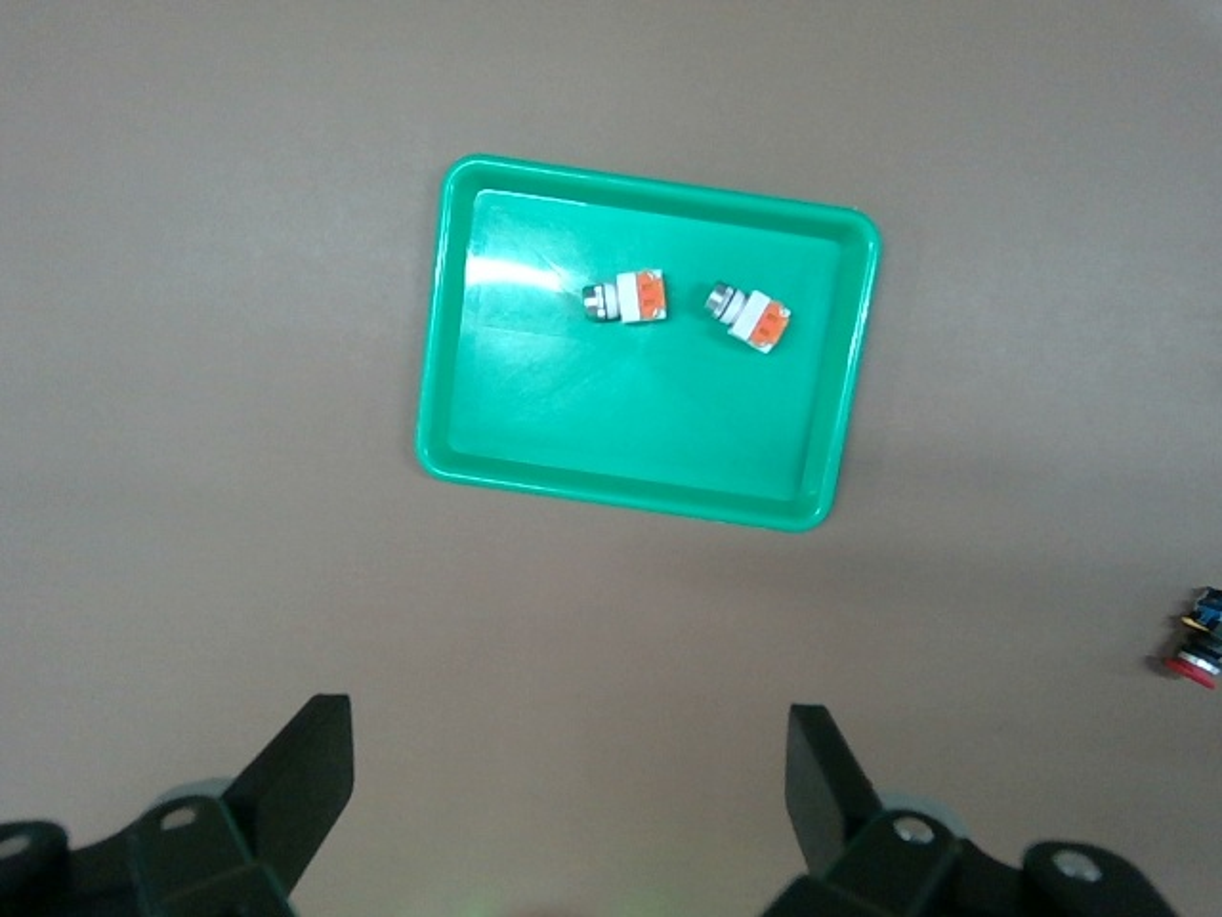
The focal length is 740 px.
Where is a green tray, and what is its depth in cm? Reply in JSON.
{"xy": [655, 415], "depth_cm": 60.7}
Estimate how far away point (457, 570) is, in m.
0.630
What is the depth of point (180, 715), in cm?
65.4
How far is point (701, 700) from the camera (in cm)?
64.7
